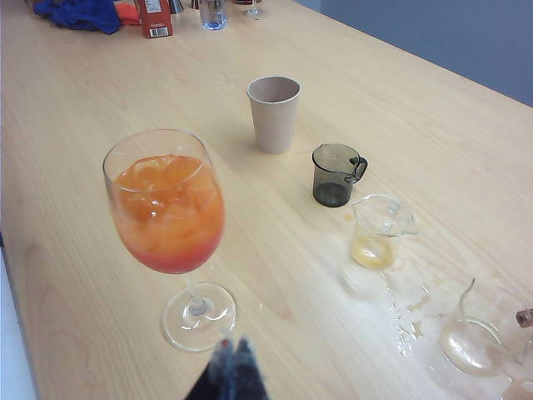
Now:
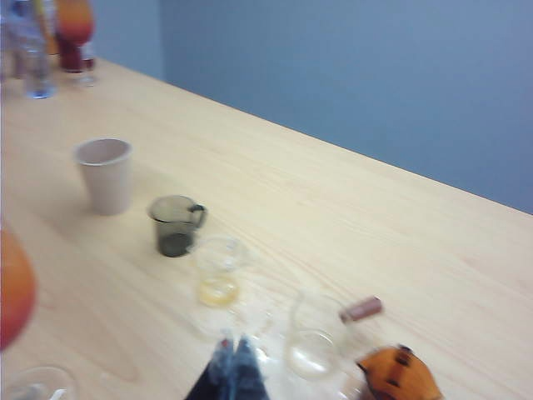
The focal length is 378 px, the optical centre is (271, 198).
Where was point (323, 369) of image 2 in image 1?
[482, 366]
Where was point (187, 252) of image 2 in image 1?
[344, 205]
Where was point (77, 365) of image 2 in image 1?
[239, 291]
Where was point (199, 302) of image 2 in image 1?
[351, 258]
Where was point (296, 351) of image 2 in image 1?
[452, 337]
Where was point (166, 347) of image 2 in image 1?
[317, 294]
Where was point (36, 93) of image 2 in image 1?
[210, 24]
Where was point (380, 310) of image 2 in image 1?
out of view
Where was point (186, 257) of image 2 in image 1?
[341, 209]
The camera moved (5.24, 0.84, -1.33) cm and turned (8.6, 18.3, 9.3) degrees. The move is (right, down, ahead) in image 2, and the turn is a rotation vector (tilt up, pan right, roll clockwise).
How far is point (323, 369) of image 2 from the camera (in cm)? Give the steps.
In image 1: (482, 366)
Lens distortion: small
With the camera's turn undone = (482, 366) rotated by (-8.6, -18.3, -9.3) degrees = (379, 386)
Parallax in x = 379 - 323 = 56 px
Pixels from centre = 379 - 271 = 108 px
Depth = (focal length * move right - pixels from centre * move ahead) / parallax = (378 * 5.24 - 108 * (-1.33)) / 56 = (1980.72 - (-143.64)) / 56 = 2124.36 / 56 = 37.9 cm
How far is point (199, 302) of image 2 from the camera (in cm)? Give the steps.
In image 1: (351, 258)
Lens distortion: small
With the camera's turn undone = (351, 258) rotated by (-8.6, -18.3, -9.3) degrees = (243, 312)
Parallax in x = 243 - 199 = 44 px
Pixels from centre = 243 - 271 = -28 px
Depth = (focal length * move right - pixels from centre * move ahead) / parallax = (378 * 5.24 - (-28) * (-1.33)) / 44 = (1980.72 - 37.24) / 44 = 1943.48 / 44 = 44.2 cm
